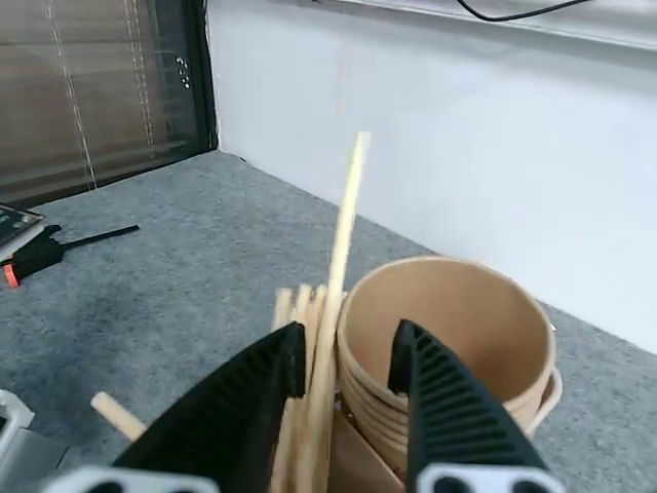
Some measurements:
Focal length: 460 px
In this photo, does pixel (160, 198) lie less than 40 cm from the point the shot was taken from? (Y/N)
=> N
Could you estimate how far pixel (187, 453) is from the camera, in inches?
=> 3 in
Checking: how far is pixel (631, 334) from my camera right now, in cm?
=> 41 cm
